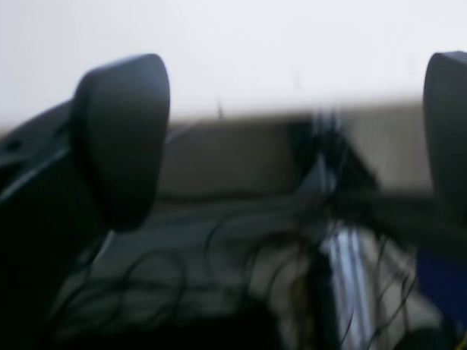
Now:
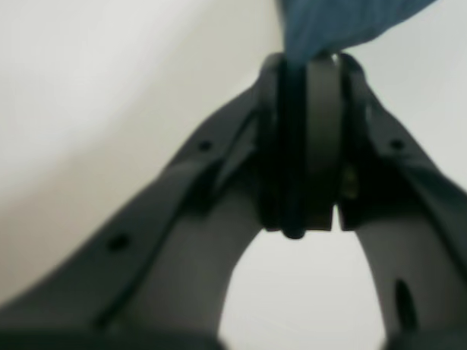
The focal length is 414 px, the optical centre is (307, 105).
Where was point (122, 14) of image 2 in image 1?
out of view
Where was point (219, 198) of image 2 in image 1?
on the gripper
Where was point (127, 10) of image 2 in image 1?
out of view
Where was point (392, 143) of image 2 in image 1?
on the gripper
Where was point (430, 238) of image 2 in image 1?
on the gripper
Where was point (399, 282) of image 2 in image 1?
on the gripper
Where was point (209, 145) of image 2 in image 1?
on the gripper
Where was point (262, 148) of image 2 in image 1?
on the gripper
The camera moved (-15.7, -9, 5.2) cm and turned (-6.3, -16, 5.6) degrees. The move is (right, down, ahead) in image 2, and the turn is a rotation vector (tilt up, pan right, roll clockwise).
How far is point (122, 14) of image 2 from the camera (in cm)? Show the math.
In image 1: out of view, so can't triangulate
Depth: about 18.1 cm
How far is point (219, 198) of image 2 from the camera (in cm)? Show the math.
In image 1: it moves with the camera, so can't triangulate
Depth: about 7.8 cm
